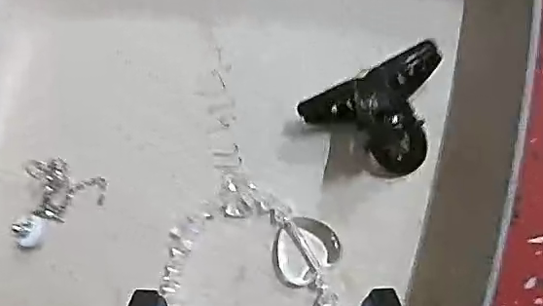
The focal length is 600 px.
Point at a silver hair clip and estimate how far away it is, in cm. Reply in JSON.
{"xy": [52, 172], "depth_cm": 21.7}
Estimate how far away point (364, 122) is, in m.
0.162
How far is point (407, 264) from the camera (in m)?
0.160
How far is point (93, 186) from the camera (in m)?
0.209
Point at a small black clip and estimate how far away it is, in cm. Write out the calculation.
Location: (376, 101)
Opposite edges: (364, 73), (413, 171)
Size in the image = sqrt((413 - 364)**2 + (171 - 73)**2) = 110 px
Physical size ~ 3.1 cm
Distance = focal length * physical size / size in the image = 600 * 3.1 / 110 = 16.9 cm
